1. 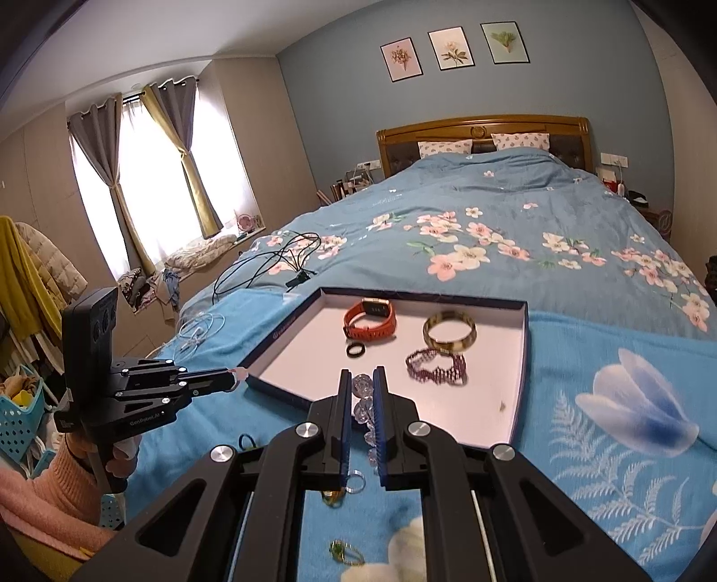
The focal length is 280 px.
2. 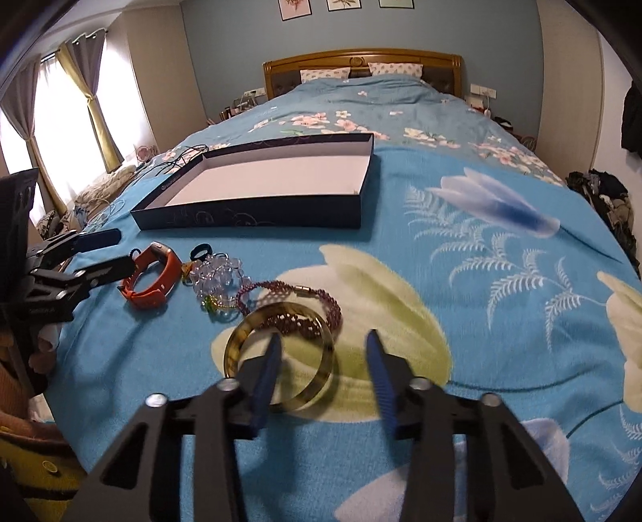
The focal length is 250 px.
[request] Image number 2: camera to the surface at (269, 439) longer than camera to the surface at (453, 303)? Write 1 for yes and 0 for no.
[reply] 0
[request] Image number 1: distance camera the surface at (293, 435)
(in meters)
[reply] The scene depth at the surface at (293, 435) is 0.071 m.
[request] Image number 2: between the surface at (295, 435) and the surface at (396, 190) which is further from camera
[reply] Of the surface at (295, 435) and the surface at (396, 190), the one farther from the camera is the surface at (396, 190).
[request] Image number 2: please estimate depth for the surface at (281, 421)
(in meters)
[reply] Relative to the camera, the surface at (281, 421) sits at a depth of 0.106 m.
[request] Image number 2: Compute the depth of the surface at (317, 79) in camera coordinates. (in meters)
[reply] Along the camera's viewing axis, the surface at (317, 79) is 1.537 m out.
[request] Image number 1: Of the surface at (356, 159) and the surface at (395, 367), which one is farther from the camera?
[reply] Checking the surface at (395, 367) against the surface at (356, 159), the farther from the camera turns out to be the surface at (356, 159).
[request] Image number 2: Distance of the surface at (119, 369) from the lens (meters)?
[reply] The camera's distance to the surface at (119, 369) comes out to 0.131 m.
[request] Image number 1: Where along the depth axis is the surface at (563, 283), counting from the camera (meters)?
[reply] Seen from the camera, the surface at (563, 283) lies at a depth of 0.435 m.
